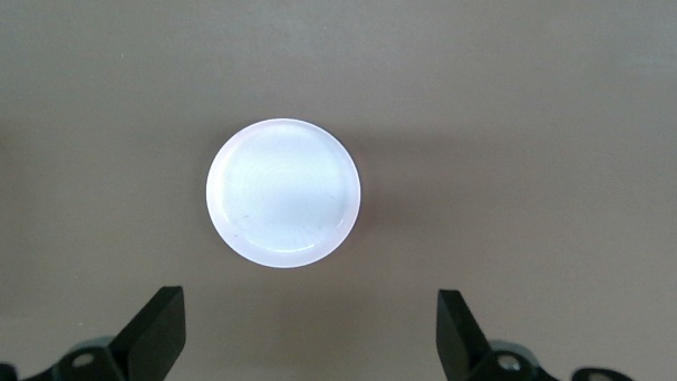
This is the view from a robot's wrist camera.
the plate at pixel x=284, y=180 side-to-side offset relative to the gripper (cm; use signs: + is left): 5.7
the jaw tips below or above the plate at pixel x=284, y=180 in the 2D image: below
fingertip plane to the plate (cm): 36.5
